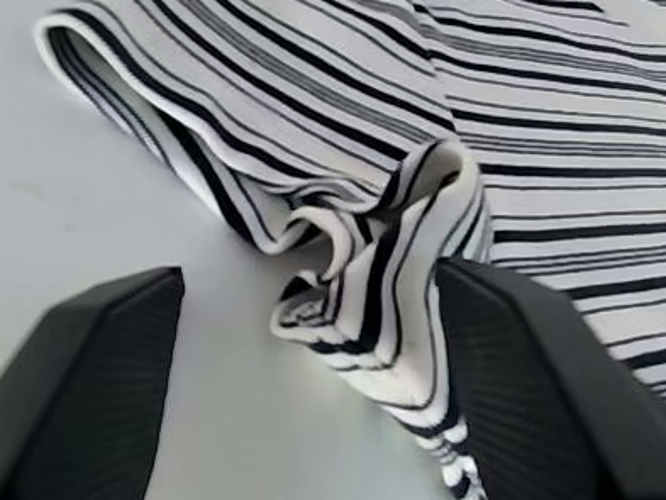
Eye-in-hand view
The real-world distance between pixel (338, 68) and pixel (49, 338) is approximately 10.9 cm.
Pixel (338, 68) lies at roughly 14.4 cm from the camera.
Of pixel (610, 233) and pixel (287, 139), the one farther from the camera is pixel (610, 233).
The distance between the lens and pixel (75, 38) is 11.2 cm.
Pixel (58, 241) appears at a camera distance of 9.9 cm.
